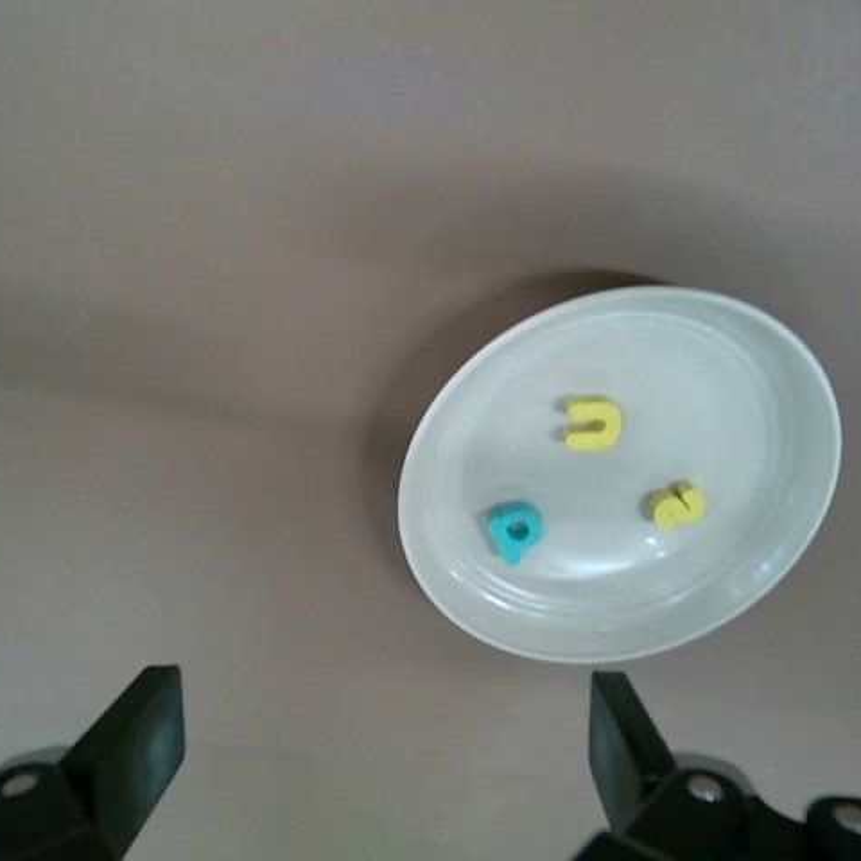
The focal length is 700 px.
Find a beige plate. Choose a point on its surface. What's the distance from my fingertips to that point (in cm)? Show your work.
Where the fingertips would meet: pixel (392, 685), depth ≈ 16.4 cm
Beige plate: pixel (721, 386), depth ≈ 30.7 cm
Forward = object depth - fingertip depth = 30.7 - 16.4 = 14.3 cm
Right of the fingertips ≈ 13.6 cm
Down from the fingertips ≈ -8.0 cm
Straight-line distance = sqrt(forward^2 + right^2 + down^2) = sqrt(14.3^2 + 13.6^2 + (-8.0)^2) = 21.3 cm
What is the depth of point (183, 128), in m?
0.252
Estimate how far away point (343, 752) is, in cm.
41.4
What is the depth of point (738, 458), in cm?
32.6
